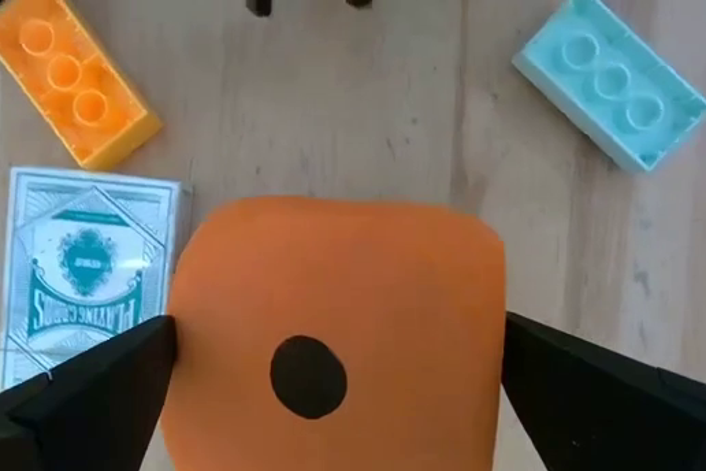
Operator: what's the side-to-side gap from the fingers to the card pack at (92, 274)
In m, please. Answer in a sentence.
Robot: To line the gripper up with the card pack at (92, 274), it needs to move 0.084 meters to the left.
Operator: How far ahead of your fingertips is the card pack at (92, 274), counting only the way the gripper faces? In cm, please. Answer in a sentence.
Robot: The gripper's remaining advance to be level with the card pack at (92, 274) is 5.6 centimeters.
